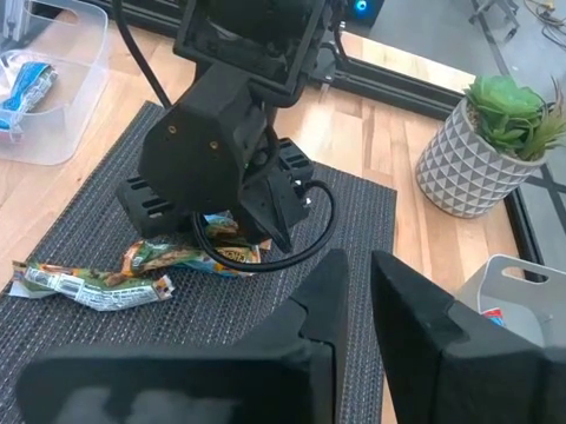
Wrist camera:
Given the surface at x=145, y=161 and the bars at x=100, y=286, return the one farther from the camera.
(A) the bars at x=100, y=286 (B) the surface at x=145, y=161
A
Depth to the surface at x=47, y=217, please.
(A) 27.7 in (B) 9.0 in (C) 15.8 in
C
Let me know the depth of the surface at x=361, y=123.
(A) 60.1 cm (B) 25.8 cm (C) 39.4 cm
A
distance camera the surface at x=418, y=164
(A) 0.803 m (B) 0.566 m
B
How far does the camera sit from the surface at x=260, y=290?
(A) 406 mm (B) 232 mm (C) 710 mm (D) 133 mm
A
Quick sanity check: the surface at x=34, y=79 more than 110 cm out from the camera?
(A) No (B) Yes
A
